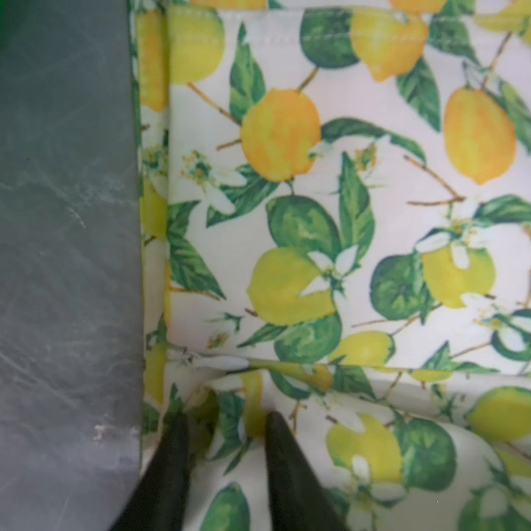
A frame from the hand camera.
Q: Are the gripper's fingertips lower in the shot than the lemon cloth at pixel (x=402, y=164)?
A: Yes
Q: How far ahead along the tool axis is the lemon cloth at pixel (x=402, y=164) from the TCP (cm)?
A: 2.7 centimeters
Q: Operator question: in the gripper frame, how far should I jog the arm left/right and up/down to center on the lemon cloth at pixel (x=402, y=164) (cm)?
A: Right by 5.2 centimeters, then up by 7.2 centimeters
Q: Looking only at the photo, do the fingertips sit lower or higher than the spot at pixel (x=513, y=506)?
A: Higher
